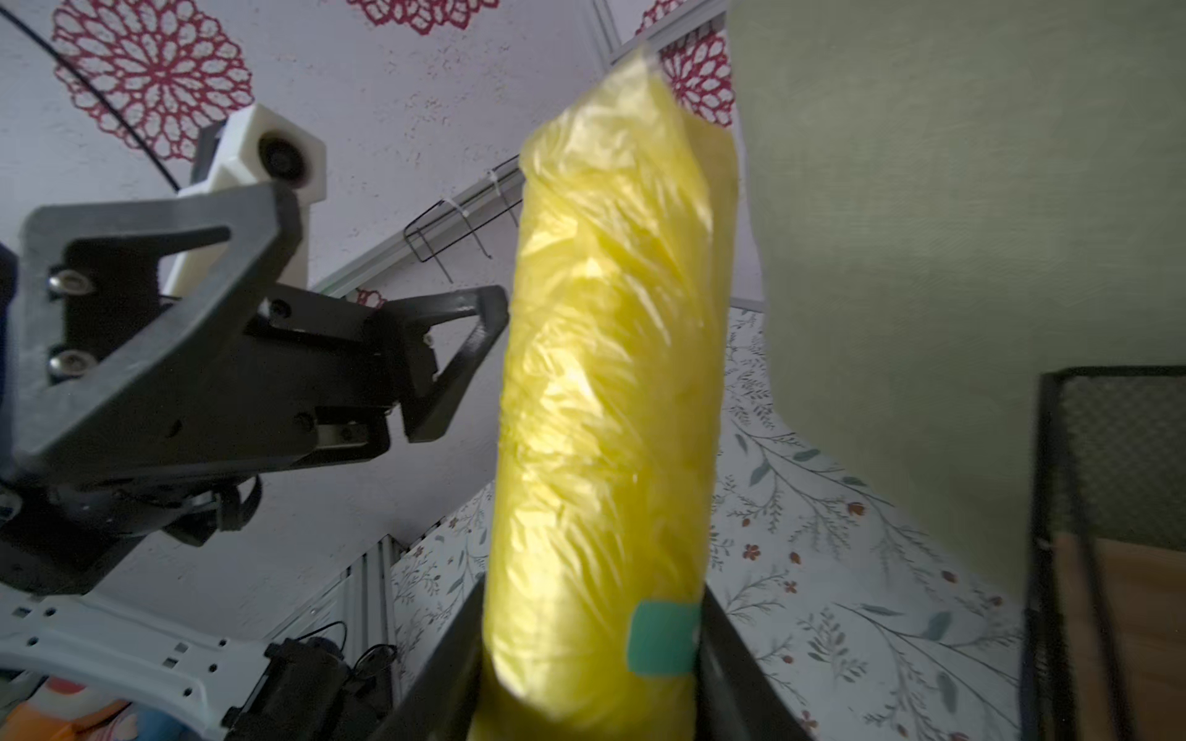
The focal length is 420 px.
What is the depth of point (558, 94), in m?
0.681
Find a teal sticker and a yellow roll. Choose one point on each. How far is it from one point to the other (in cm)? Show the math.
Teal sticker: pixel (664, 623), depth ≈ 7.4 cm
Yellow roll: pixel (619, 304), depth ≈ 7.9 cm
Difference in the image plane ≈ 5.4 cm
Depth difference = 7.9 - 7.4 = 0.5 cm
Straight-line distance = sqrt(difference in the image plane^2 + depth difference^2) = sqrt(5.4^2 + 0.5^2) = 5.4 cm
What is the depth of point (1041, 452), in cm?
17.6
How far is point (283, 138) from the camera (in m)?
0.169
